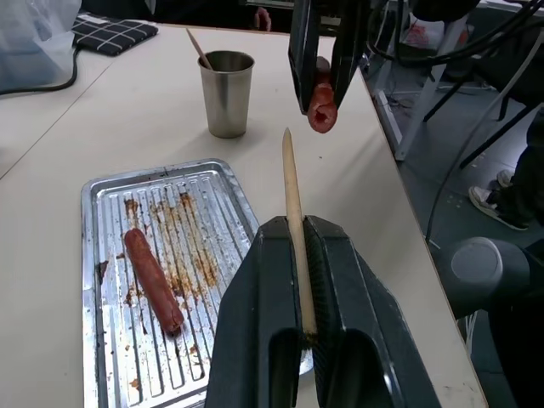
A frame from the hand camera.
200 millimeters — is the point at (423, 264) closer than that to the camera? no
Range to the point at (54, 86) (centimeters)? around 49.3 centimeters
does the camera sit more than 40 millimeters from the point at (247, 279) yes
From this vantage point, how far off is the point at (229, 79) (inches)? around 14.7 inches
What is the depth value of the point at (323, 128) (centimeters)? around 16.6 centimeters
